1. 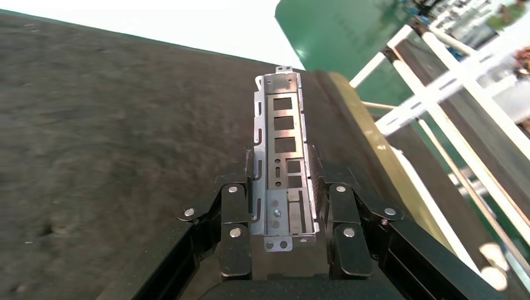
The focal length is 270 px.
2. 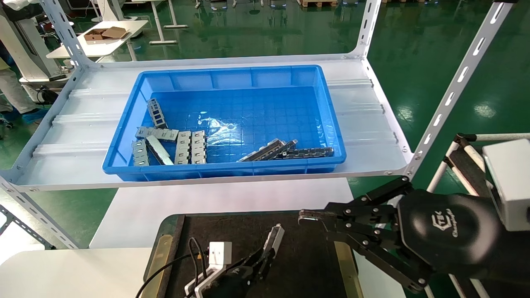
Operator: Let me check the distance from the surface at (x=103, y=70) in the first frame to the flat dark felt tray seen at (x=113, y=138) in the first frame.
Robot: about 6.4 cm
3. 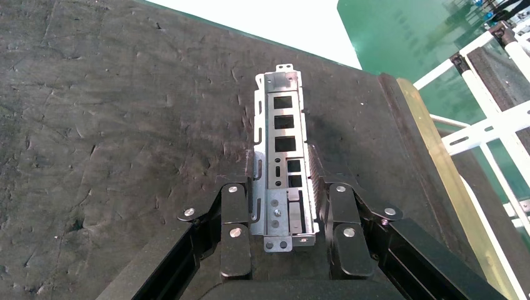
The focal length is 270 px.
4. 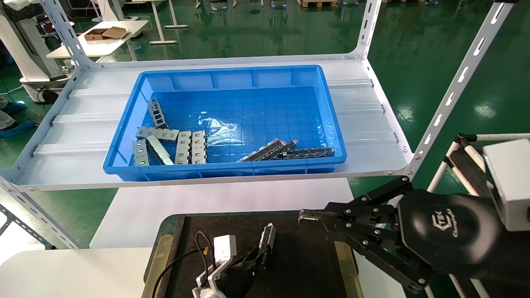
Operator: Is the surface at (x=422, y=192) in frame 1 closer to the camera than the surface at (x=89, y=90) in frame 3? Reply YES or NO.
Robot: NO
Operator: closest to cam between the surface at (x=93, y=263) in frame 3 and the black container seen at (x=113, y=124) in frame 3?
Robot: the surface at (x=93, y=263) in frame 3
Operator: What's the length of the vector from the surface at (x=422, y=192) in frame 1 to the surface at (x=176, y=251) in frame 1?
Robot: about 47.7 cm
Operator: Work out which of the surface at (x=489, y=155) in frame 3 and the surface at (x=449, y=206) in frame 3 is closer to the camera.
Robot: the surface at (x=449, y=206) in frame 3
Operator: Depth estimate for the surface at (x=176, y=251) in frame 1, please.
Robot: about 9.1 cm
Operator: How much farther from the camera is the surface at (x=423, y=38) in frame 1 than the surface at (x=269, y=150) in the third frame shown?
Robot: 70.9 cm
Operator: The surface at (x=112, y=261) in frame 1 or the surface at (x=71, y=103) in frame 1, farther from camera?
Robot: the surface at (x=71, y=103) in frame 1
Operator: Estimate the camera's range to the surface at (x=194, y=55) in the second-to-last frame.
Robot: about 21.0 cm
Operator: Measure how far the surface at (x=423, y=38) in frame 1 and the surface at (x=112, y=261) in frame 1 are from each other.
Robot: about 103.3 cm
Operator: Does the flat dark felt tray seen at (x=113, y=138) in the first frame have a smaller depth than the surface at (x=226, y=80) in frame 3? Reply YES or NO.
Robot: YES
